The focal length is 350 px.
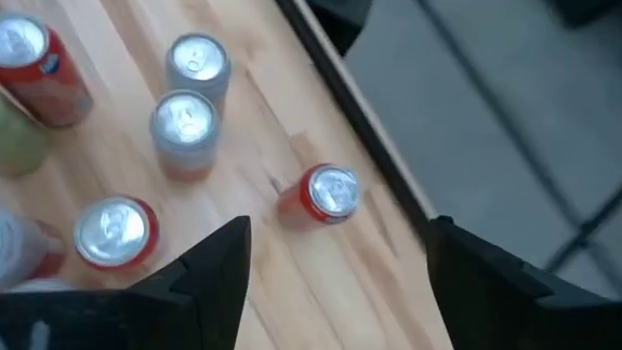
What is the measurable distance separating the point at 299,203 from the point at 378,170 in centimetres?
18.5

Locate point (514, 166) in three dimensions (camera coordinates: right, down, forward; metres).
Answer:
(0.981, -0.039, 1.680)

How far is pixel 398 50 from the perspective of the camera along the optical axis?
5.491ft

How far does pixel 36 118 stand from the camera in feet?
1.219

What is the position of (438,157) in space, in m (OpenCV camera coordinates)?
(0.569, -0.080, 1.558)

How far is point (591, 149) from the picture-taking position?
187.4cm

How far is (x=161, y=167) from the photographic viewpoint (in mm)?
419

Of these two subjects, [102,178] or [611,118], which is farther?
[611,118]

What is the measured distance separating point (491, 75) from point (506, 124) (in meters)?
0.280

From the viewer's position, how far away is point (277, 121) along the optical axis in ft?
1.582

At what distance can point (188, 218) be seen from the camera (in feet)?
1.358

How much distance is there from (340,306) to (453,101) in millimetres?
1497

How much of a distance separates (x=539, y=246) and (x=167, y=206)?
1.716 metres

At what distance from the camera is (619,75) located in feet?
6.901

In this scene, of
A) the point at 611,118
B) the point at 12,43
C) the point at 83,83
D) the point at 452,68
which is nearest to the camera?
the point at 12,43

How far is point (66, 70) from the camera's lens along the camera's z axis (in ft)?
1.086

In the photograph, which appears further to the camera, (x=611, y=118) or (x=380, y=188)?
(x=611, y=118)

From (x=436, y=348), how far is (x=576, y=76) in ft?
7.193

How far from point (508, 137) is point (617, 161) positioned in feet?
2.398

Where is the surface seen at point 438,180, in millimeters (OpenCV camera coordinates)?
(554, 26, 1518)

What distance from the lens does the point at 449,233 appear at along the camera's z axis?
95 mm

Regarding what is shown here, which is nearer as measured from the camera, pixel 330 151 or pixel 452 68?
pixel 330 151

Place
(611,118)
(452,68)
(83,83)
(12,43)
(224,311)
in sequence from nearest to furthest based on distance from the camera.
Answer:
(224,311), (12,43), (83,83), (452,68), (611,118)
